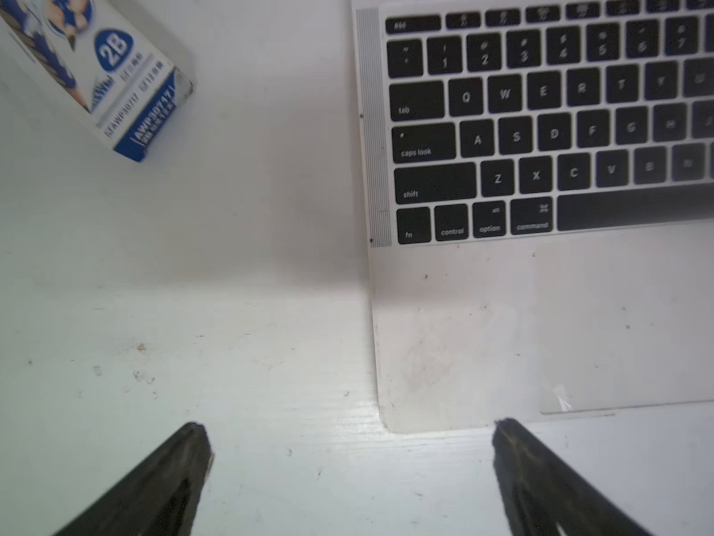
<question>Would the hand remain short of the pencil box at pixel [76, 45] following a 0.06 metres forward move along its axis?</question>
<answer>Yes.</answer>
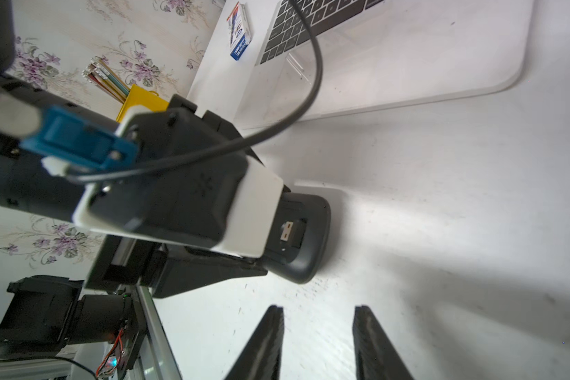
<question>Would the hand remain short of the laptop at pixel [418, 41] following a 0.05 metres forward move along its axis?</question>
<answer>Yes.</answer>
